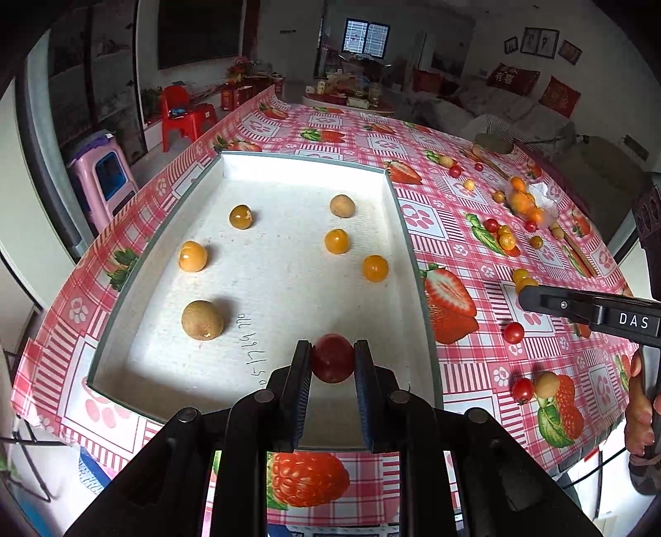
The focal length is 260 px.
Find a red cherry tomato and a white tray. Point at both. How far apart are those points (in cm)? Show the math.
Red cherry tomato: at (331, 362), depth: about 10.8 cm
White tray: at (279, 289), depth: about 19.2 cm
Difference across the image: about 5.0 cm
Depth difference = 19.2 - 10.8 = 8.4 cm
Distance = sqrt(difference across the image^2 + depth difference^2) = sqrt(5.0^2 + 8.4^2) = 9.8 cm
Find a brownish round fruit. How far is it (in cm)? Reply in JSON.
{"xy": [203, 323], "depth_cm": 14.0}
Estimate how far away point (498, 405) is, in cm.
15.4
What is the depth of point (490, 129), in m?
1.21
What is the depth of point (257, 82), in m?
2.46
